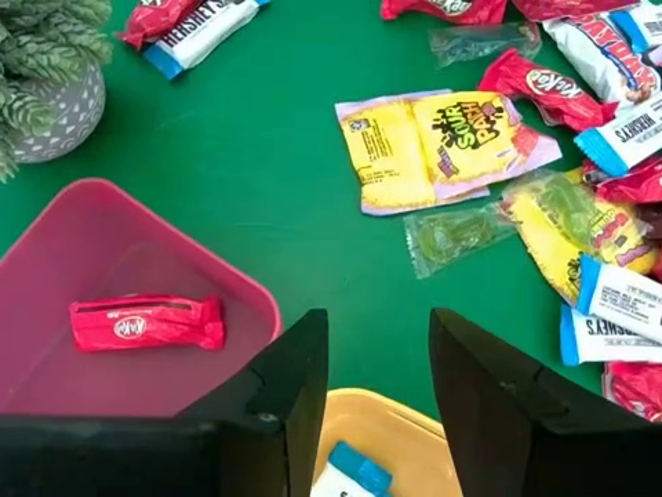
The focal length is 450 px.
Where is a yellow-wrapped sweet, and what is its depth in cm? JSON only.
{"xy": [573, 225], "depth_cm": 25.0}
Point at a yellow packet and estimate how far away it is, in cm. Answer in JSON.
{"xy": [484, 147], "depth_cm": 26.5}
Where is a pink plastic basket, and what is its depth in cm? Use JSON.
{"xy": [0, 363], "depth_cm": 24.1}
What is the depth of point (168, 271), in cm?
26.8
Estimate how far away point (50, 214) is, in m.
0.209
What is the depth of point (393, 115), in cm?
28.6
